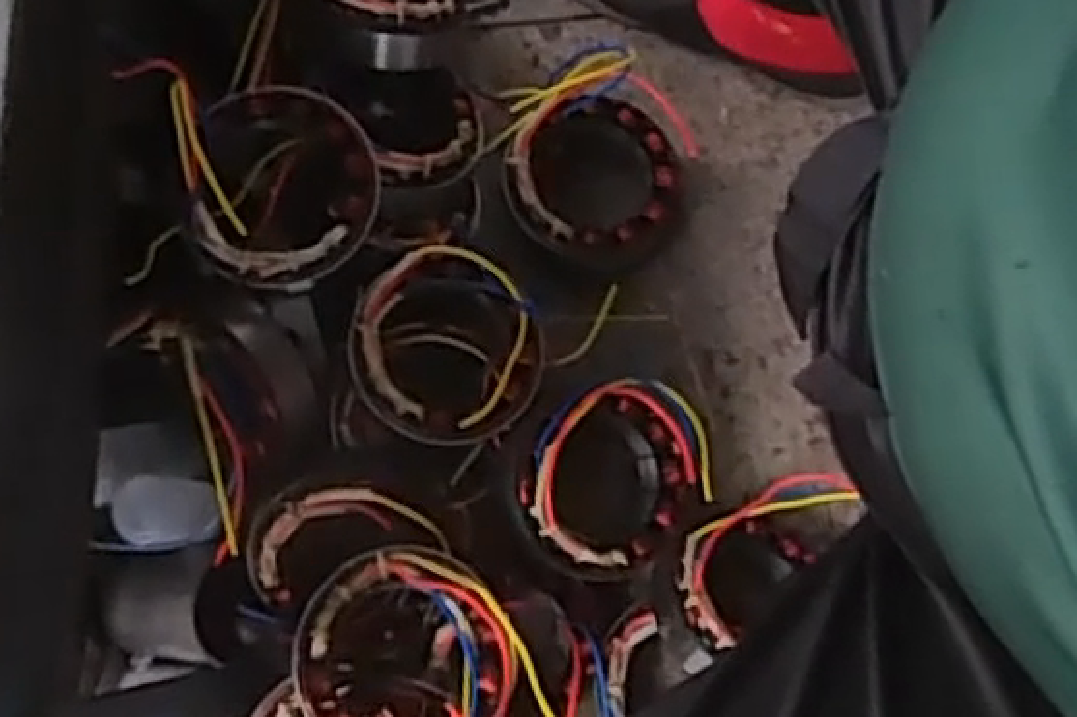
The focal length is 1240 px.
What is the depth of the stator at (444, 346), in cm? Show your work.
Edges: (444, 243), (444, 450)
Actual span ≈ 12.6 cm
Span in pixels = 450 - 243 = 207 px
Depth = focal length × actual span / span in pixels = 1240 × 12.6 / 207 = 75.5 cm
